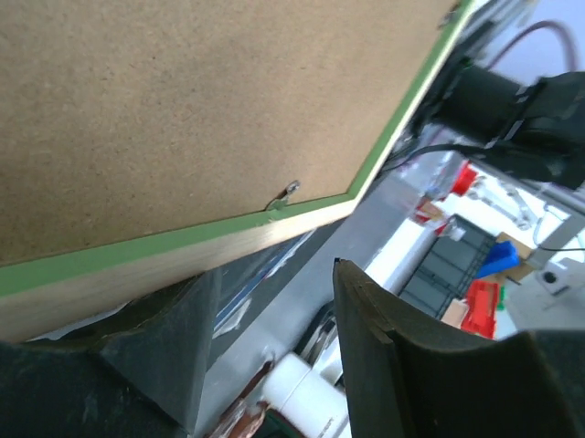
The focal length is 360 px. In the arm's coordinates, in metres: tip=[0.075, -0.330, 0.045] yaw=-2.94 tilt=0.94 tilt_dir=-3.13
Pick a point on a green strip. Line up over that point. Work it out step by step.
Green strip: at (19, 277)
Spot straight below the gripper: (249, 247)
Error right in the picture ≈ -0.057 m
Error up in the picture ≈ 0.070 m, ignoring height (the point only appears below the landing spot because of the viewpoint)
Picture right, in the arm's axes = (cos(yaw), sin(yaw)) = (cos(-2.94), sin(-2.94)) = (-0.980, -0.200)
Picture up, in the arm's axes = (-sin(yaw), cos(yaw)) = (0.200, -0.980)
Move = error right * picture right + error up * picture up = -0.057 * (-0.980, -0.200) + 0.070 * (0.200, -0.980) = (0.070, -0.057) m
Goal = tip + move = (0.075, -0.330) + (0.070, -0.057) = (0.145, -0.387) m
Length of the move = sqrt(0.070^2 + (-0.057)^2) = 0.090 m
Already lined up (within 0.02 m)? 0.090 >= 0.02, so no
